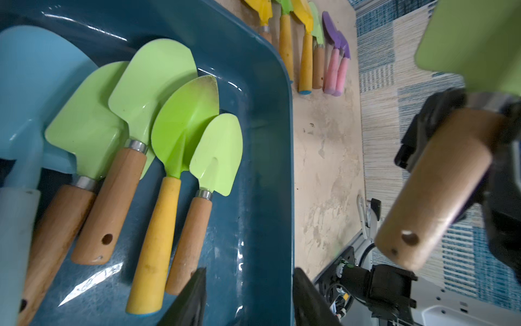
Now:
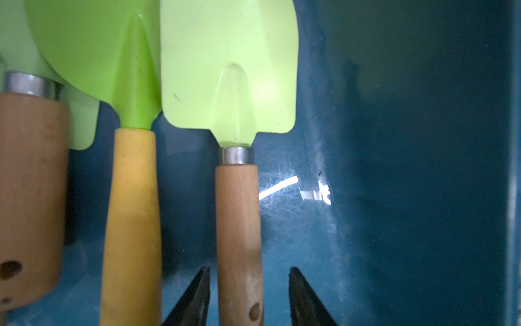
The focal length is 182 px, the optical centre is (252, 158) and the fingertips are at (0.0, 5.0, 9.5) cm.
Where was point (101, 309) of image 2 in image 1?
[145, 269]
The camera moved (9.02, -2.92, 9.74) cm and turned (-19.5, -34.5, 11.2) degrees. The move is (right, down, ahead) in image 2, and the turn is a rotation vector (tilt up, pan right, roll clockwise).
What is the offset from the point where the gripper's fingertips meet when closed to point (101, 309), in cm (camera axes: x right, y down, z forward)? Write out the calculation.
Same point in image 1: (145, 269)
Lens distortion: small
Corrected for the turn = (145, 269) rotated by (19.5, 34.5, -11.2) degrees = (283, 193)
Shift in x = 283 - 101 = 182 px
Pixels from centre = 283 - 252 = 31 px
Depth = (focal length * move right - pixels from centre * move ahead) / shift = (182 * 9.02 - 31 * 9.74) / 182 = (1641.64 - 301.94) / 182 = 1339.7 / 182 = 7.4 cm
Right of the camera: about -6.1 cm
Down from the camera: about 5.8 cm
From the fingertips = (right, down, depth) - fingertips = (-6.1, 5.8, 7.4) - (0.0, 5.0, 9.5) = (-6.1, 0.8, -2.1) cm
Is that point where the fingertips would close? no
